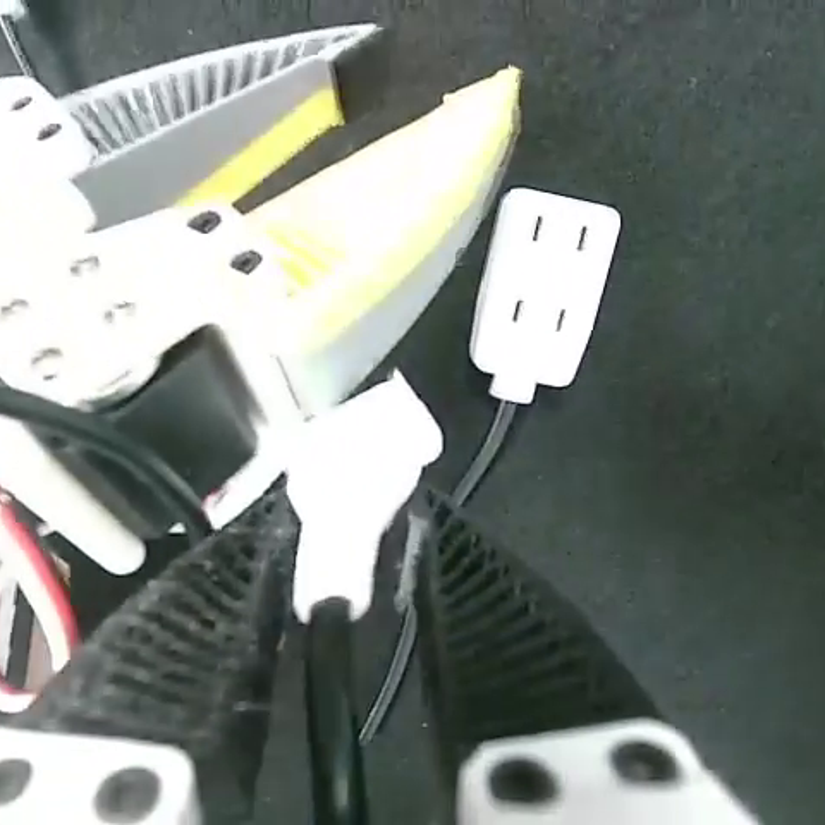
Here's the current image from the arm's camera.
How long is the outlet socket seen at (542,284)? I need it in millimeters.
Tip to tip, the outlet socket seen at (542,284) measures about 57 millimeters.

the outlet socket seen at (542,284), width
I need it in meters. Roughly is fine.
Width-wise, the outlet socket seen at (542,284) comes in at 0.03 meters.

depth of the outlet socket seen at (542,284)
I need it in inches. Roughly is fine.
From where the picture was taken, the outlet socket seen at (542,284) is about 8 inches away.

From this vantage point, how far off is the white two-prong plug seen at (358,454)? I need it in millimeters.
From the viewpoint of this photo, the white two-prong plug seen at (358,454) is 130 millimeters away.

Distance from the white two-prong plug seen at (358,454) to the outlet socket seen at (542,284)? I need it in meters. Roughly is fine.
The distance separating the outlet socket seen at (542,284) and the white two-prong plug seen at (358,454) is roughly 0.10 meters.

